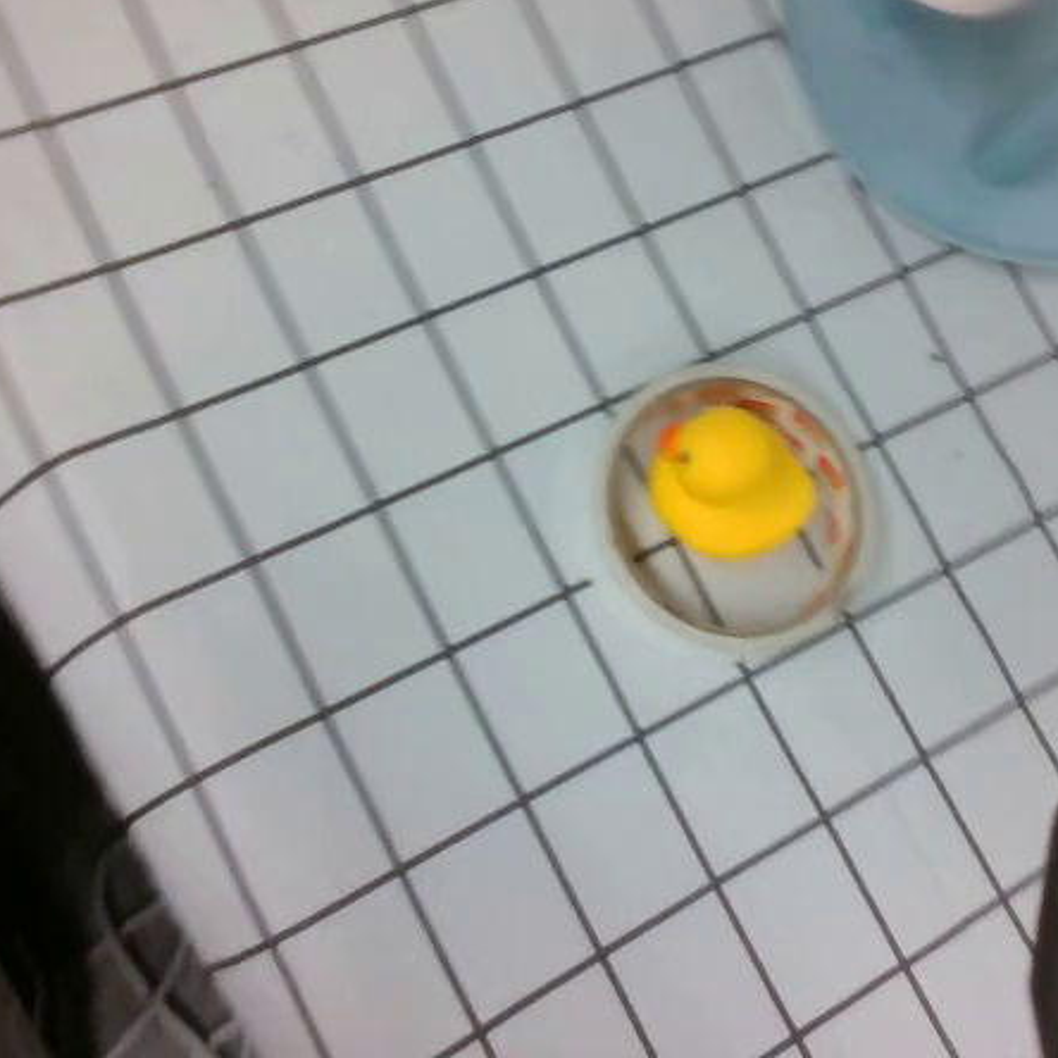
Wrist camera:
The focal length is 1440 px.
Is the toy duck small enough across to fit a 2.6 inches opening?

Yes.

